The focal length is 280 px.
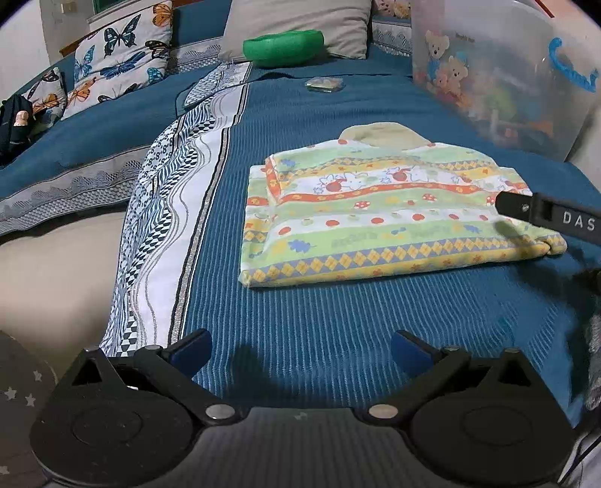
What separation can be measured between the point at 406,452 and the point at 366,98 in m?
0.523

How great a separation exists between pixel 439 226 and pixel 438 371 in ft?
0.497

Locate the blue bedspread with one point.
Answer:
(319, 323)

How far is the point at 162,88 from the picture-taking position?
0.747 metres

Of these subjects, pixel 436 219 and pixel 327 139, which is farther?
pixel 327 139

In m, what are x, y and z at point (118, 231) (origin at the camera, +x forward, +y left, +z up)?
(0.776, 0.607, 0.109)

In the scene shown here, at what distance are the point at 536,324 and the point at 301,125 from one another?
36.1cm

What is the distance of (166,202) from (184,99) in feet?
1.679

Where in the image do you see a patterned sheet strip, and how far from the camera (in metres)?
(177, 233), 0.248 metres

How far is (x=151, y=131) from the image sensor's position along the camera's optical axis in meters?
0.619

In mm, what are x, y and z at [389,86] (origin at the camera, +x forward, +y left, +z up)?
(493, -188, 384)

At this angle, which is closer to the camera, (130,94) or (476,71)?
(476,71)

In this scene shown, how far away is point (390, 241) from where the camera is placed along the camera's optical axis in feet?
0.639

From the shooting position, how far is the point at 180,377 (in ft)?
0.240

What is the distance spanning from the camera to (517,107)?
0.290 metres

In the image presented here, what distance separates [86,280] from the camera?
666 mm

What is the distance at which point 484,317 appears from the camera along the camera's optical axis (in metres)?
0.168

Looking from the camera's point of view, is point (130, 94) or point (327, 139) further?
point (130, 94)

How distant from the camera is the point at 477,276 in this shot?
0.624 feet
